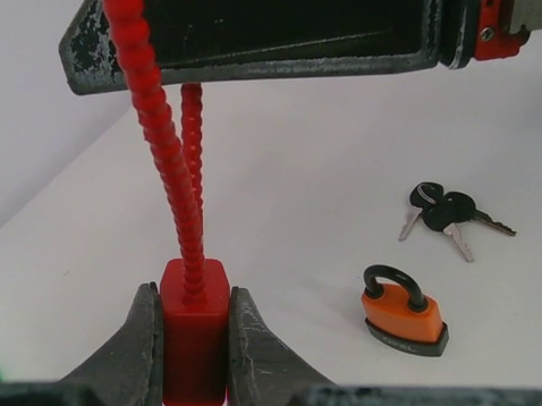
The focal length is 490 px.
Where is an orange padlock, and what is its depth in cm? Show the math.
Position in the image: (403, 313)
Edge pixels: (362, 295), (447, 329)
Apparent size = √((447 - 362)² + (329 - 295)²) = 92 px
Actual size ≈ 5.2 cm
Depth = focal length · actual size / apparent size = 490 · 5.2 / 92 = 27.7 cm
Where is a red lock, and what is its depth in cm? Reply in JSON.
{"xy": [193, 344], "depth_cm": 12.0}
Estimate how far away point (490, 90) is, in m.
0.410
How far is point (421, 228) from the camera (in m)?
0.351
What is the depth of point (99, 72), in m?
0.112
